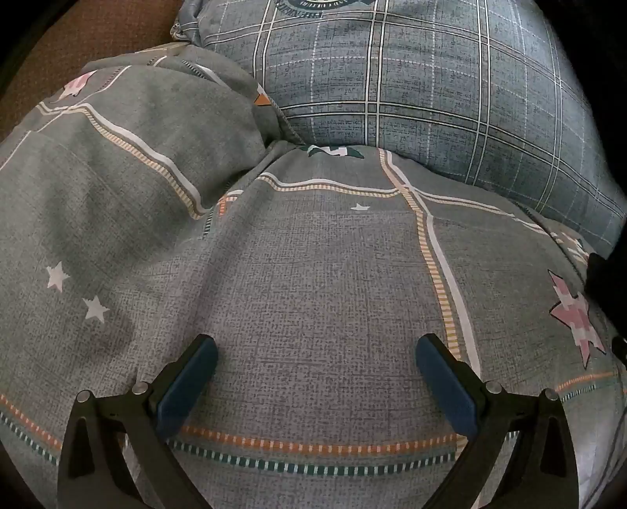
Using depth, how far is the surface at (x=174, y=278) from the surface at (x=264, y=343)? 6.6 centimeters
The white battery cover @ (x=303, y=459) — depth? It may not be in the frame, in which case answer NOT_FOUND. NOT_FOUND
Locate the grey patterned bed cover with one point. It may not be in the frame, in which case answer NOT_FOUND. (x=313, y=274)
